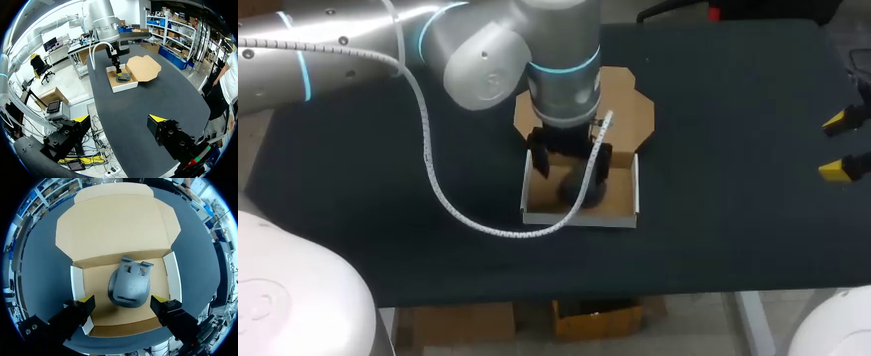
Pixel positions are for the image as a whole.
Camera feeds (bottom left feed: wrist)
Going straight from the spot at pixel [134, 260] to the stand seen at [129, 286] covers six centimetres.
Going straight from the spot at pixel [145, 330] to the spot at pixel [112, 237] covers eighteen centimetres.
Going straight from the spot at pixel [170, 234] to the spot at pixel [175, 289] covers twelve centimetres.
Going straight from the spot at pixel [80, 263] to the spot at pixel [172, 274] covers nineteen centimetres.
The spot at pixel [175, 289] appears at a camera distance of fourteen centimetres.
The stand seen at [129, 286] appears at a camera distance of fourteen centimetres.
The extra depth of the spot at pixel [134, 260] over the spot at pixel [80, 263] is three centimetres.
